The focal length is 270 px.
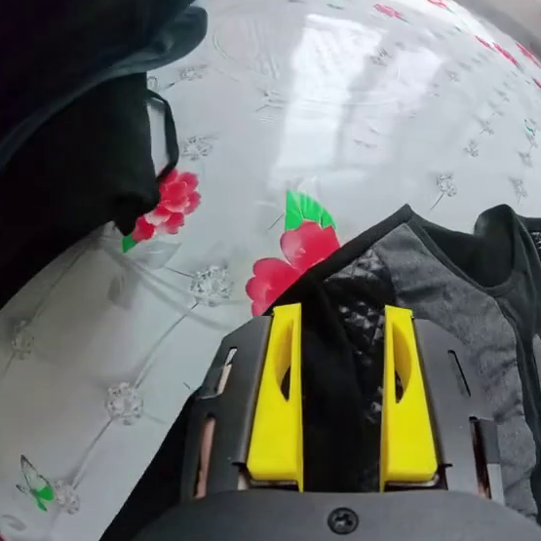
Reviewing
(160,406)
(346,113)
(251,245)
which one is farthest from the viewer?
(346,113)

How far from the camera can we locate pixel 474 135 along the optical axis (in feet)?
1.164

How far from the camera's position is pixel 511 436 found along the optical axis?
0.179m

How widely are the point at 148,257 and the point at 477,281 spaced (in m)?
0.338

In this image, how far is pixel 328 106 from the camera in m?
0.322

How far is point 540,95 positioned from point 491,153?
2.536 ft

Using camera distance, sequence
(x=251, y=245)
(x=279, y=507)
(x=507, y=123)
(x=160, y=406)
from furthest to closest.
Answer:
1. (x=507, y=123)
2. (x=251, y=245)
3. (x=160, y=406)
4. (x=279, y=507)

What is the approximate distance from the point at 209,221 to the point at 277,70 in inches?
10.06

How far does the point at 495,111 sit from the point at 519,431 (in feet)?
2.046

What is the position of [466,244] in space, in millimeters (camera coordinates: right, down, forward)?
(224, -38, 264)

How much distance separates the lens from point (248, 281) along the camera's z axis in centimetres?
23.8

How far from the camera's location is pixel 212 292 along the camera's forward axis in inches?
9.14

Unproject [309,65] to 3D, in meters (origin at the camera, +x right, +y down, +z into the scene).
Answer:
(0.036, -0.307, 0.352)

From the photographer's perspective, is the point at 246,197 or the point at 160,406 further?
the point at 246,197

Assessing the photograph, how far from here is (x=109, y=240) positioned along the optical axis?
24.1cm

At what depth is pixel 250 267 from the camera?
24.2 centimetres

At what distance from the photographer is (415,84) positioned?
378mm

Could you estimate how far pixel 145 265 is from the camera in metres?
0.236

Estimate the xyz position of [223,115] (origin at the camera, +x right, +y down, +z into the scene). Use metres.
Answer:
(-0.063, -0.178, 0.300)

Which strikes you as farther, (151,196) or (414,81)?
(414,81)

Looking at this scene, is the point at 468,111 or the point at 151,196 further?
the point at 468,111

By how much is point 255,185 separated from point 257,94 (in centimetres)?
14.7

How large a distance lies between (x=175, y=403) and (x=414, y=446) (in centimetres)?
19.5
